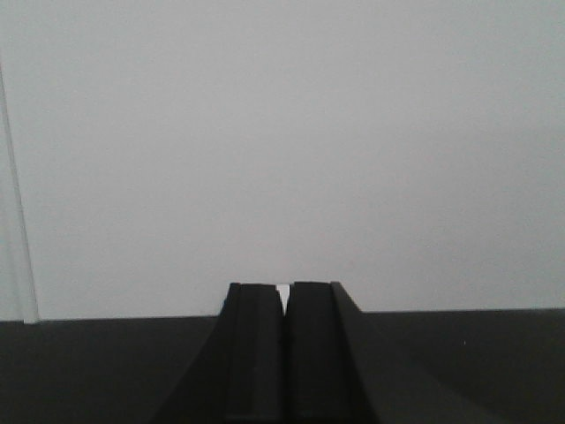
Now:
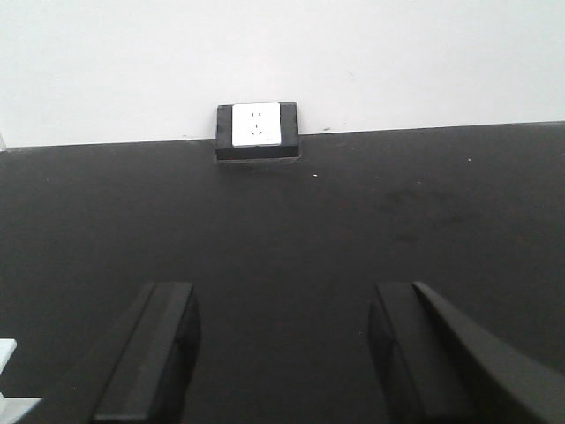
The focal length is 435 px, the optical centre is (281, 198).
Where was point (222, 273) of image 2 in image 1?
out of view
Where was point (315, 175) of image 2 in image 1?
hidden
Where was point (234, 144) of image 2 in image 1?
hidden
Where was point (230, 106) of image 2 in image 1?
[242, 284]
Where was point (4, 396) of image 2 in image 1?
out of view
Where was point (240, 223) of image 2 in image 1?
hidden
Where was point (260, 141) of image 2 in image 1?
hidden
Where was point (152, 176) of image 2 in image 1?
[167, 350]
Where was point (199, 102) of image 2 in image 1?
[216, 282]
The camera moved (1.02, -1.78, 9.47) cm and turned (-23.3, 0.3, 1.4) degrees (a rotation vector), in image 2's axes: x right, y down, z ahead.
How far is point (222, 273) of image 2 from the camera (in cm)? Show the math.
Match in image 1: out of view, so can't triangulate
Depth by eye ≈ 53.6 cm
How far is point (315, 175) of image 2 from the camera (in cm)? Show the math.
Match in image 1: hidden, so can't triangulate
Depth by eye ≈ 71.3 cm
